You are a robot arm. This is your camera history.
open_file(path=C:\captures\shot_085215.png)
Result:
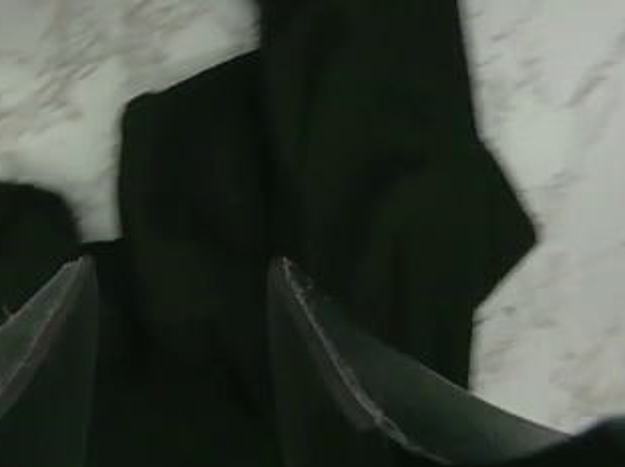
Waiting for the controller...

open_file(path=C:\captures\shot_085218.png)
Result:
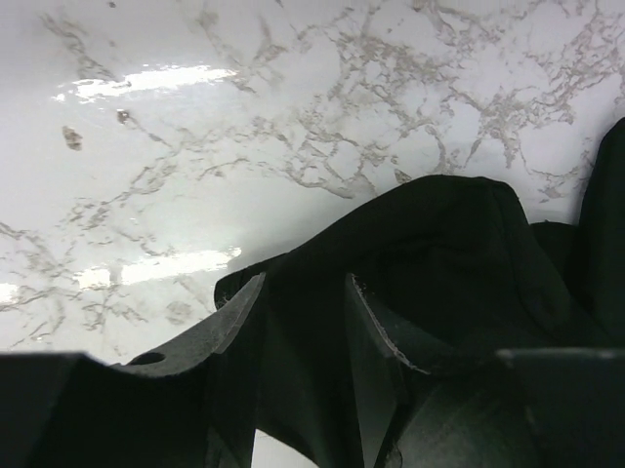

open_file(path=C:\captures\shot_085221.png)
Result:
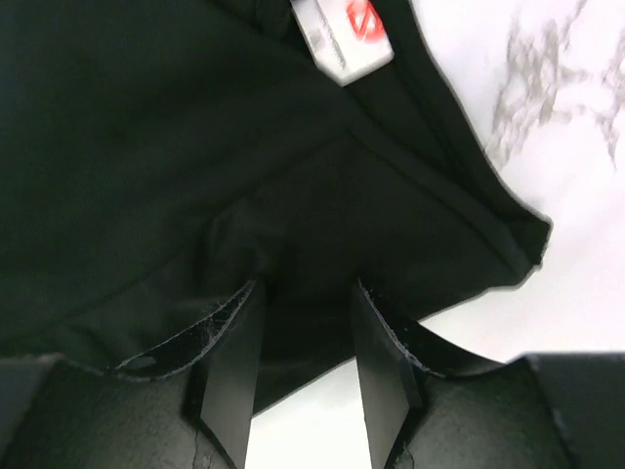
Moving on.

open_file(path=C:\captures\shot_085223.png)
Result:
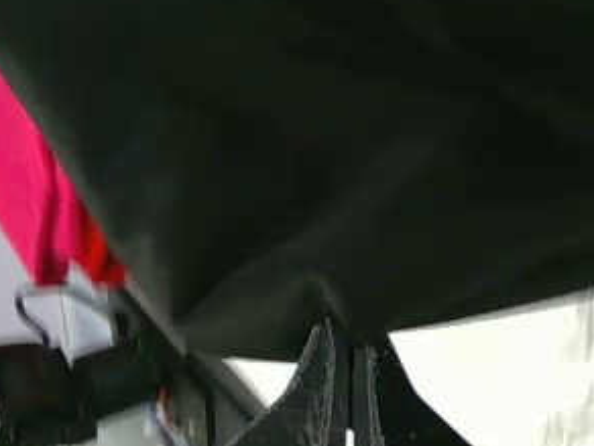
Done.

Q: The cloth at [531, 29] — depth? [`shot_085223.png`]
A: About 8.8 in.
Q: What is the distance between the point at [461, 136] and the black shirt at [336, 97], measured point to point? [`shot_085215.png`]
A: About 2.4 in.
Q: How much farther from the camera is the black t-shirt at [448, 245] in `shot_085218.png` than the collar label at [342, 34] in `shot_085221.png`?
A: 1.9 in.
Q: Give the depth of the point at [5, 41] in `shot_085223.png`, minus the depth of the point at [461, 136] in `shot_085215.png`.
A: -4.5 in.
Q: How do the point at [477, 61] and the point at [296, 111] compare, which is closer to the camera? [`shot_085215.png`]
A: The point at [296, 111].
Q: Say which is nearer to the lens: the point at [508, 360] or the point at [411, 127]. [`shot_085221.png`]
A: The point at [411, 127].
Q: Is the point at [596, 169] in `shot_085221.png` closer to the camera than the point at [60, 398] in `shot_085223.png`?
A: Yes.
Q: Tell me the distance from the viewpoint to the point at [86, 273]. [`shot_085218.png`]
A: About 7.2 in.
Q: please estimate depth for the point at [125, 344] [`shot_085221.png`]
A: About 6.0 in.
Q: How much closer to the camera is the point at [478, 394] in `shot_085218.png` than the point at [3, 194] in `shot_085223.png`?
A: 24.9 in.
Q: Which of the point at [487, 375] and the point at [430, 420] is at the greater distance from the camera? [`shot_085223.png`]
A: The point at [487, 375].
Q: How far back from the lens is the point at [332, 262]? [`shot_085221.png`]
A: About 5.8 in.
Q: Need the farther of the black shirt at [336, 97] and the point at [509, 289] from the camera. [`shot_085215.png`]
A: The point at [509, 289].
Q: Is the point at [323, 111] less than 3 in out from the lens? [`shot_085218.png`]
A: No.
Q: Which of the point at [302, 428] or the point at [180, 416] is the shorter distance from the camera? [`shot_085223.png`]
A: The point at [302, 428].
